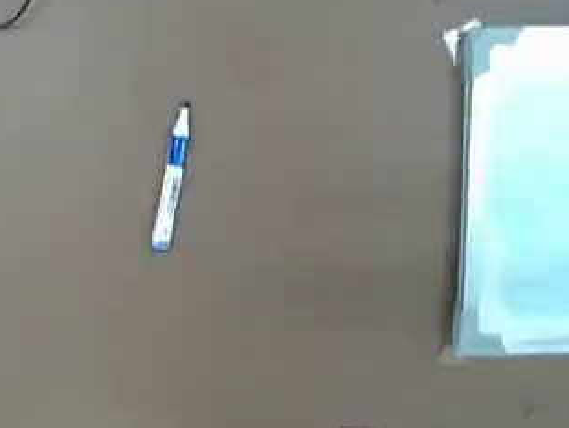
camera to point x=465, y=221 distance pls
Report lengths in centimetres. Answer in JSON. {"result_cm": 67.5}
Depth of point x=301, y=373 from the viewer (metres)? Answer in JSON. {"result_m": 0.682}
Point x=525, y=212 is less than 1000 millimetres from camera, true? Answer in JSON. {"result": true}
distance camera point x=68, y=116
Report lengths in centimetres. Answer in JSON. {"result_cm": 61.9}
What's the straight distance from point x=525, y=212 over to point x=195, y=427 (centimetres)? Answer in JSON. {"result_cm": 36.2}
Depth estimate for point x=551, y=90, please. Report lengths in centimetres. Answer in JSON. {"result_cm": 66.8}
